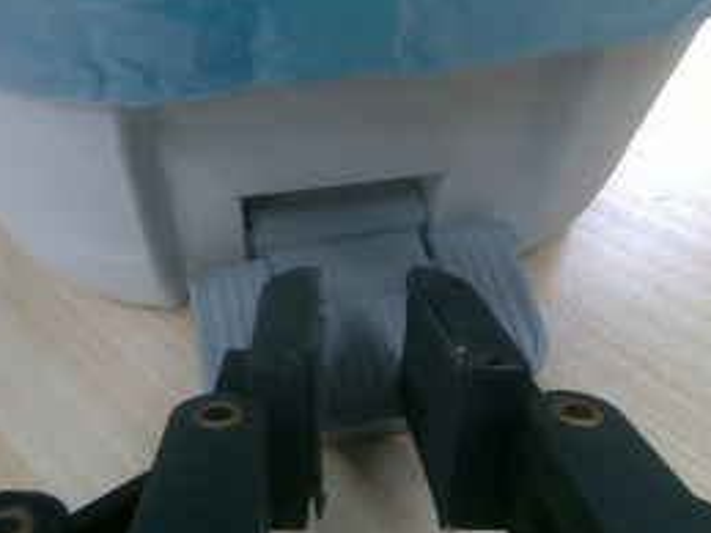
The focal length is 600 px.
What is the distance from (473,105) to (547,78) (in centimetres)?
1.3

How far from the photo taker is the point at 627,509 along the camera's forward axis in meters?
0.055

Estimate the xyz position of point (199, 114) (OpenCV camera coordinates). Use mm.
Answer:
(-25, -24, 94)

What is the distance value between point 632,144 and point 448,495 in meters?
0.144

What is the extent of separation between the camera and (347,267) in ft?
0.356

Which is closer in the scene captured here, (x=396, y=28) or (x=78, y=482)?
(x=396, y=28)

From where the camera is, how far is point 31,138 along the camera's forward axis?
0.090 m

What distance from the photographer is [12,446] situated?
4.36 inches

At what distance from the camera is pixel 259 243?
0.356ft

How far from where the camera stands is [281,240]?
10.9 cm

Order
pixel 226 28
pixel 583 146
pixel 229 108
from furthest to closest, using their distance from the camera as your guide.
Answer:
pixel 583 146, pixel 229 108, pixel 226 28

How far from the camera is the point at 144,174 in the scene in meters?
0.097

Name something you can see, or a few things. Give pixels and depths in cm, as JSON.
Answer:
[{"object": "grey pedal", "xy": [358, 320], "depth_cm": 10.1}]

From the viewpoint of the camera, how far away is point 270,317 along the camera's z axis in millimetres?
80

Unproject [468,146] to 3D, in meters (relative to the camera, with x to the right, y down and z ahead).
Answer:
(0.021, -0.022, 0.115)

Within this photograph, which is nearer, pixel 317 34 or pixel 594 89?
pixel 317 34

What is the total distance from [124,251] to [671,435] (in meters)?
0.115

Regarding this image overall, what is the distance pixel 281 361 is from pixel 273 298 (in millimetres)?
16
